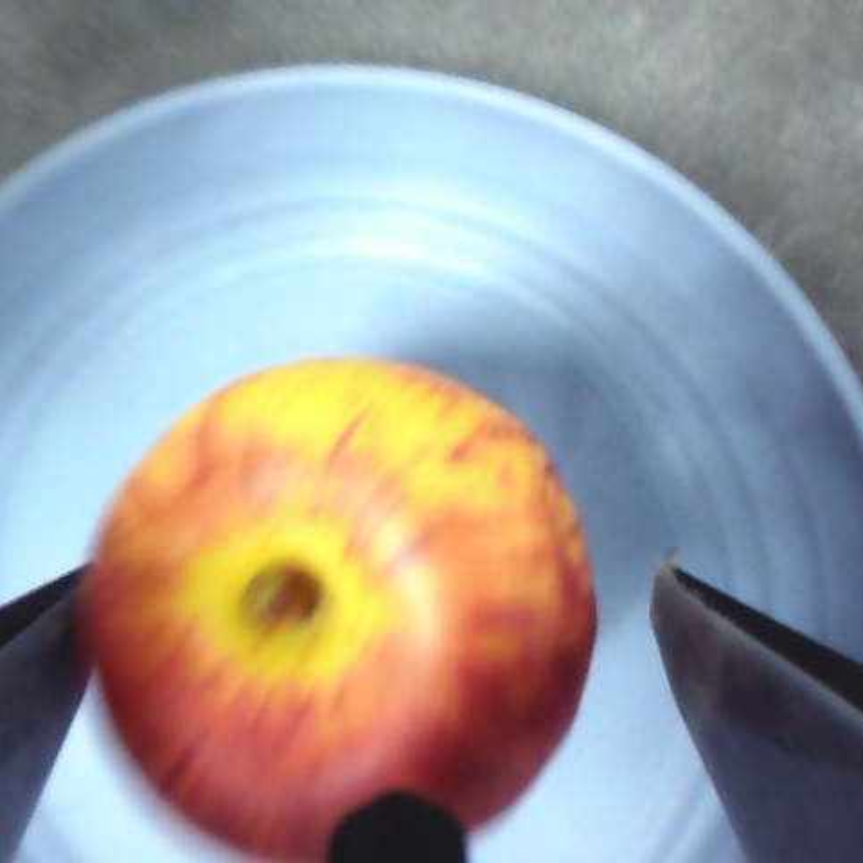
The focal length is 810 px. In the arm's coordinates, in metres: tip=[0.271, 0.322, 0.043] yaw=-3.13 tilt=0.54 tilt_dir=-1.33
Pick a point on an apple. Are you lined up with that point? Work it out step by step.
Apple: pixel (338, 606)
Going straight down, the gripper lands at: (385, 585)
Error right in the image: about 0.000 m
Error up in the image: about -0.001 m
Image right, in the arm's axes = (cos(yaw), sin(yaw)) = (cos(-3.13), sin(-3.13)) = (-1.000, -0.012)
Image up, in the arm's axes = (-sin(yaw), cos(yaw)) = (0.012, -1.000)
Move = error right * image right + error up * image up = 0.000 * (-1.000, -0.012) + (-0.001) * (0.012, -1.000) = (0.000, 0.001) m
New position = tip + move = (0.271, 0.322) + (0.000, 0.001) = (0.271, 0.323) m
Distance to move = sqrt(0.000^2 + 0.001^2) = 0.001 m
Lined up (within 0.02 m)? 0.001 < 0.02, so yes
